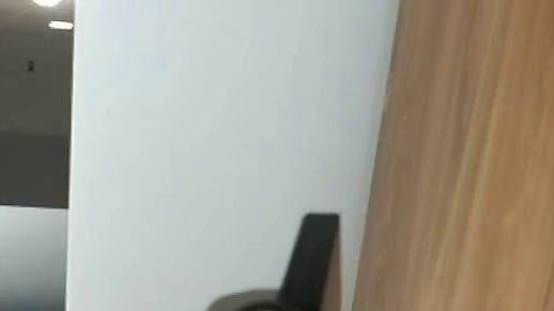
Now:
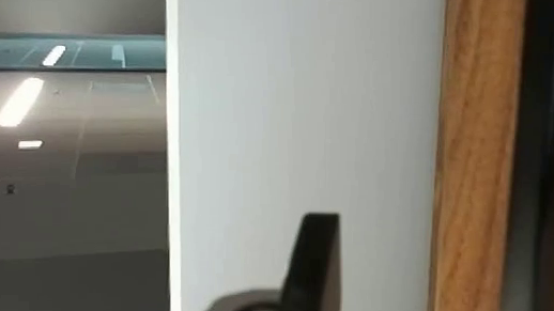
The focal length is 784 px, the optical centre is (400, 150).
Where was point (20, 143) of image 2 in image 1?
[52, 23]
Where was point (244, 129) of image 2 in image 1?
out of view
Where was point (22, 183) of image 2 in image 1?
[44, 61]
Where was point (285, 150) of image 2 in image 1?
[212, 19]
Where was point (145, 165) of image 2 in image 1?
hidden
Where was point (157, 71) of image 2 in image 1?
out of view
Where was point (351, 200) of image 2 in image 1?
[288, 91]
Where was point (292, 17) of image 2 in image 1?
out of view
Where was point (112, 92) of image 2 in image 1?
out of view
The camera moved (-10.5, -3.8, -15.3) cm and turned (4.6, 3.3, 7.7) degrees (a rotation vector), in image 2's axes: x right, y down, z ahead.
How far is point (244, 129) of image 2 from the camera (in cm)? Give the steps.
Match in image 1: out of view, so can't triangulate
Estimated depth: about 89.6 cm
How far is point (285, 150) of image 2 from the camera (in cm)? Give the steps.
Match in image 1: (212, 19)
Lens distortion: small
Corrected for the turn = (212, 19) rotated by (-4.6, -3.3, -7.7) degrees = (154, 111)
Disparity in x = 154 - 285 = -131 px
Pixels from centre = 154 - 400 = -246 px
Depth = (focal length * move right - pixels from centre * move ahead) / disparity = (784 * (-10.5) - (-246) * (-15.3)) / (-131) = (-8232 - 3763.8) / (-131) = -11995.8 / (-131) = 91.6 cm
